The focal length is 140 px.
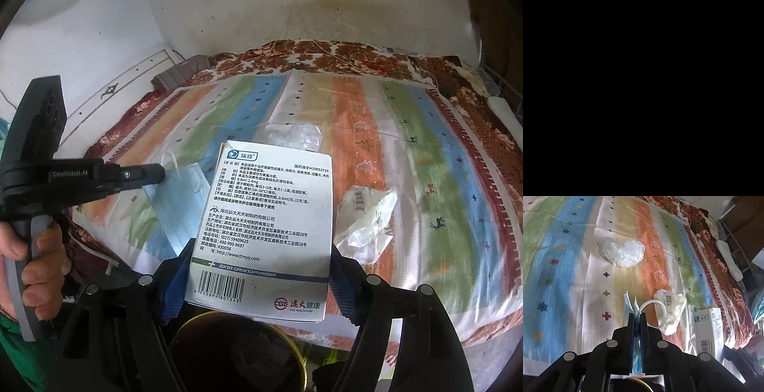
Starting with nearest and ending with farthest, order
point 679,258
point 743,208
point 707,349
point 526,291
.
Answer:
point 707,349 → point 526,291 → point 679,258 → point 743,208

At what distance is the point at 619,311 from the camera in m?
0.33

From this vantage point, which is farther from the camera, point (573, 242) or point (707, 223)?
point (707, 223)

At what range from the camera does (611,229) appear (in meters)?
0.43

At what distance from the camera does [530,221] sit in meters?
0.27

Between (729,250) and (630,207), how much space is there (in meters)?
0.97

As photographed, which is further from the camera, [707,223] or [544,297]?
[707,223]

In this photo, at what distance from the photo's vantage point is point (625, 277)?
15.16 inches

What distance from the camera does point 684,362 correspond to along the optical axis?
0.06m

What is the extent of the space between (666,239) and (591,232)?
0.38 metres

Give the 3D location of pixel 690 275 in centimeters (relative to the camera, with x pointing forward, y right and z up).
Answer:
(59.5, 21.5, 8.3)

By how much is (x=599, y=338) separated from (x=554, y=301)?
0.410 feet

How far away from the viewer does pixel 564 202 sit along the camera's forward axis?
0.37 meters

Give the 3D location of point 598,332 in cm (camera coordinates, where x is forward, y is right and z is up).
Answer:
(27.3, -9.5, -8.3)

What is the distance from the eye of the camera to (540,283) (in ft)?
0.79

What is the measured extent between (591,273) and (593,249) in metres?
0.08

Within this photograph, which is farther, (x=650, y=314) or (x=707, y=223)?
(x=707, y=223)

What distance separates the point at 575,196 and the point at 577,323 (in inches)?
20.14

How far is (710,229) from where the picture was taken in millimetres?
1053

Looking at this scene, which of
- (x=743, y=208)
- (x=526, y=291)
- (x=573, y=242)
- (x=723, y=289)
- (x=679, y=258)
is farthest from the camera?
(x=743, y=208)

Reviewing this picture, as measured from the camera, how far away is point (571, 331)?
24.3cm

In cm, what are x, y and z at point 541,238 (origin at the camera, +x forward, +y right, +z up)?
(27.8, -27.9, 14.9)

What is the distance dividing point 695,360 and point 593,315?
0.842ft
